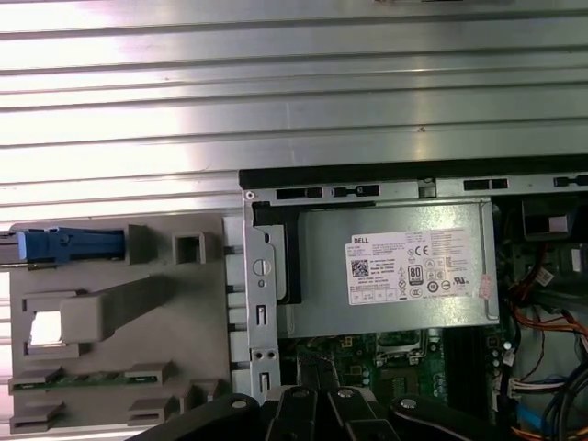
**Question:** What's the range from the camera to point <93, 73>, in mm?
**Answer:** approximately 380 millimeters

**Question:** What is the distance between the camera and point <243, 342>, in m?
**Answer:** approximately 0.373 meters

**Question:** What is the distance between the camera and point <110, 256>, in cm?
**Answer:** approximately 31.9 centimeters

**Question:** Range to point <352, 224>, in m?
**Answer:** approximately 0.221 meters

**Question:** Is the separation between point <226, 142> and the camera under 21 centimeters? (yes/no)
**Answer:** no

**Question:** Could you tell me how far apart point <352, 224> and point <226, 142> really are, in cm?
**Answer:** approximately 21.0 centimeters

